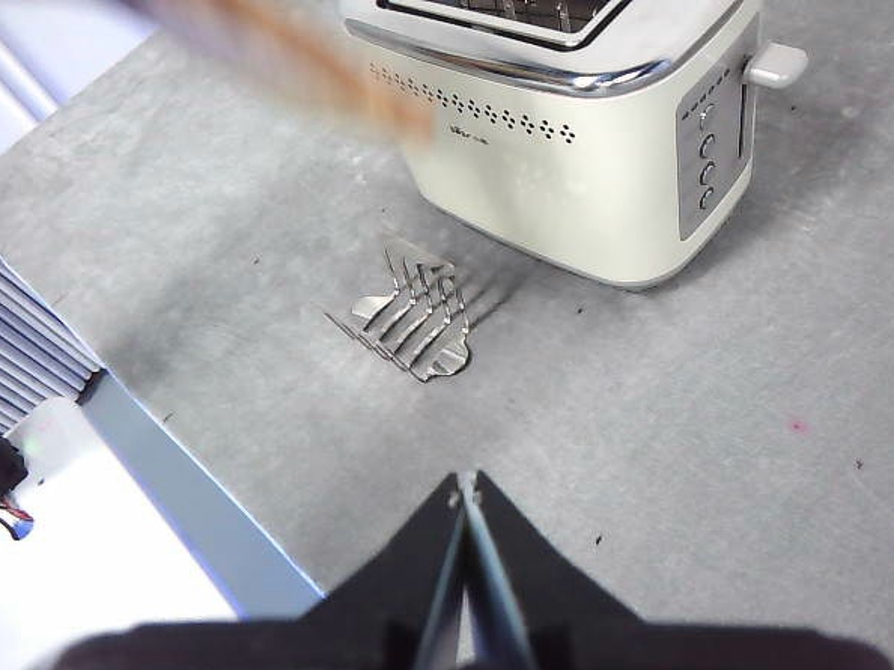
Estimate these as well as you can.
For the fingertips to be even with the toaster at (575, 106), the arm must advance 26 centimeters.
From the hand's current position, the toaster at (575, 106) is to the right.
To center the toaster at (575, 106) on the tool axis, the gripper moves 6 centimeters to the right and 7 centimeters up.
